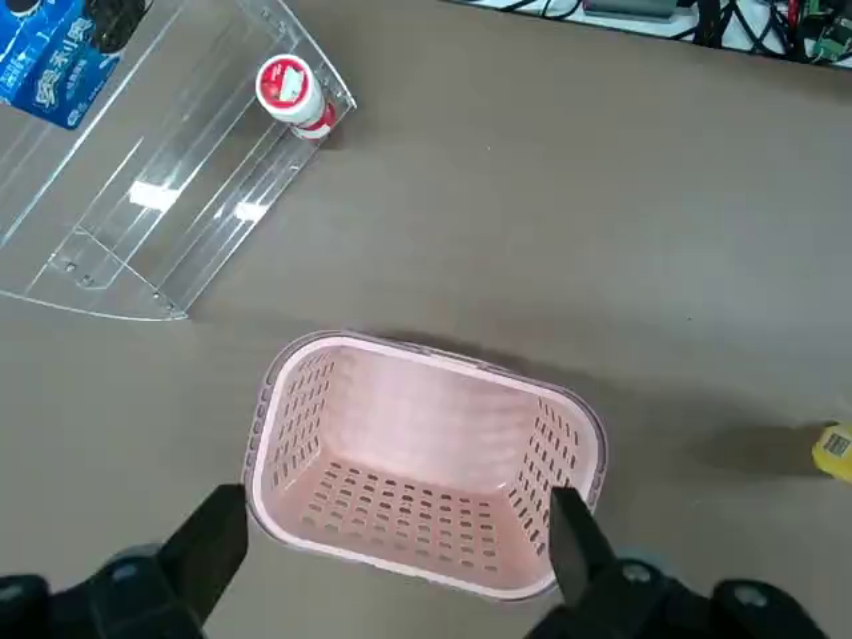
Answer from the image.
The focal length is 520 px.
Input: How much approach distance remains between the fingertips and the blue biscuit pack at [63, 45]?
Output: 20.6 centimeters in the pointing direction.
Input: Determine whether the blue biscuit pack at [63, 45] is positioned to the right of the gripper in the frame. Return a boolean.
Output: False
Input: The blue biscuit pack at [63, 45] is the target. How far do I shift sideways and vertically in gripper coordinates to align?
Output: Go 23.6 centimeters left and 21.1 centimeters up.
